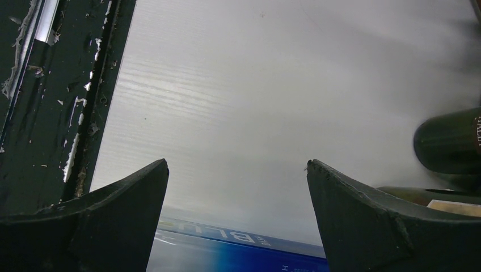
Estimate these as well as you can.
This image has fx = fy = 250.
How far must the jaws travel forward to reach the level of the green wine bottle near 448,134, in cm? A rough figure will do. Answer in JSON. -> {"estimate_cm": 9}
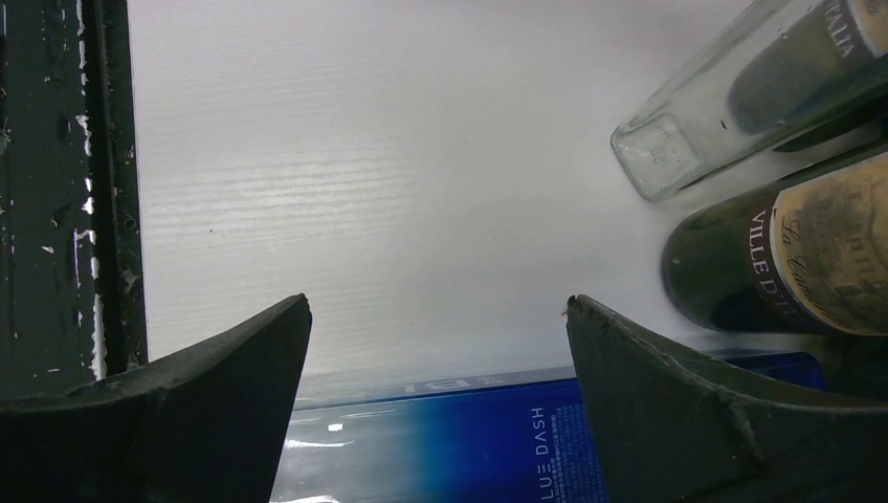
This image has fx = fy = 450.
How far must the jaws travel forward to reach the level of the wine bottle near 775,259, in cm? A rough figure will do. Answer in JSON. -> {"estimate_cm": 3}
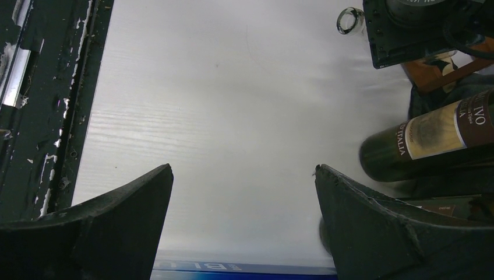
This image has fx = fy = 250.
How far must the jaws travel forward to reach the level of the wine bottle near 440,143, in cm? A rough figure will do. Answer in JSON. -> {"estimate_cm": 8}
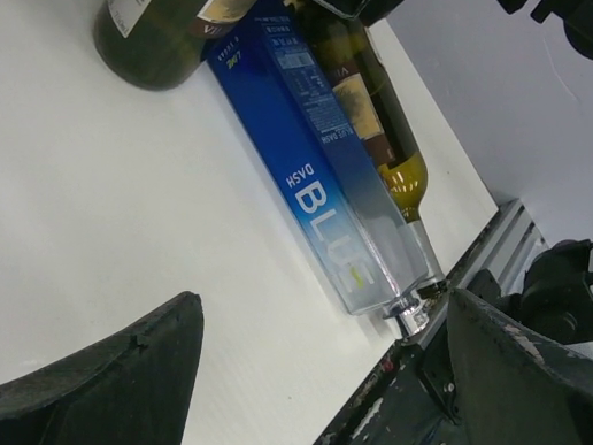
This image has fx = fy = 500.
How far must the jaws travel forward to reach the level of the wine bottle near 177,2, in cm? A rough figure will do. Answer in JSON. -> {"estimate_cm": 23}
